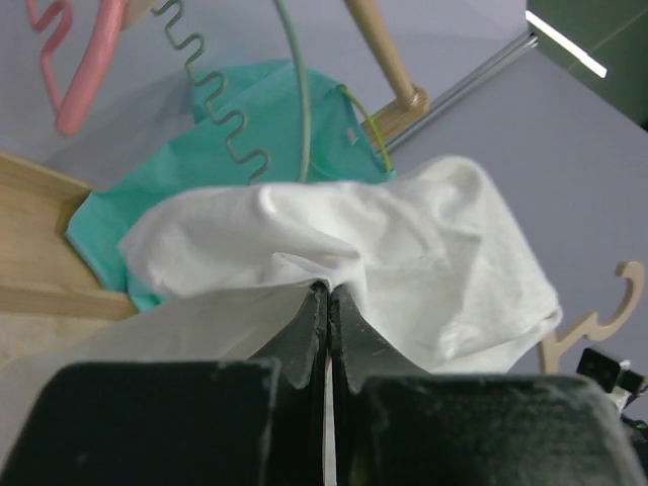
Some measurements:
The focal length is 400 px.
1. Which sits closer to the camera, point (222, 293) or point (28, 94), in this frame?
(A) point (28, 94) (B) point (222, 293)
(B)
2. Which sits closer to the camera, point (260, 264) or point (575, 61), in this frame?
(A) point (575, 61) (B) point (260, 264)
(B)
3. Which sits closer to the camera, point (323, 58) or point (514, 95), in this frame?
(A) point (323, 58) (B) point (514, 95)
(A)
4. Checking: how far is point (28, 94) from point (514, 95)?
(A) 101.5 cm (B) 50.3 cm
(A)
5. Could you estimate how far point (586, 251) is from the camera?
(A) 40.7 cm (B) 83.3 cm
(B)
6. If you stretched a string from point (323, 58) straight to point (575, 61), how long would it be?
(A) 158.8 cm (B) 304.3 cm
(B)
